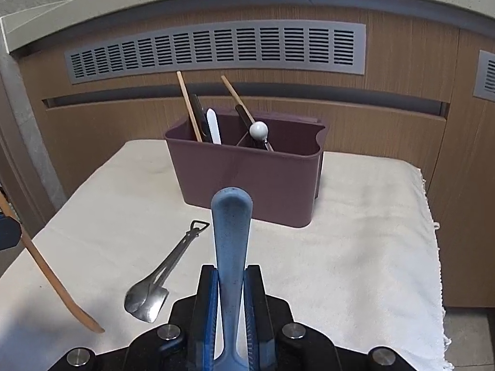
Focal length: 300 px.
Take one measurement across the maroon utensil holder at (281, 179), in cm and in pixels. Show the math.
True size ≈ 18.2 cm
Edge pixels: (169, 152), (320, 175)
Size in the image = sqrt((320 - 169)^2 + (175 - 152)^2) = 153 px
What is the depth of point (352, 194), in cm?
38.8
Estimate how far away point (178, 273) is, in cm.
31.6
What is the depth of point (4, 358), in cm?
22.2
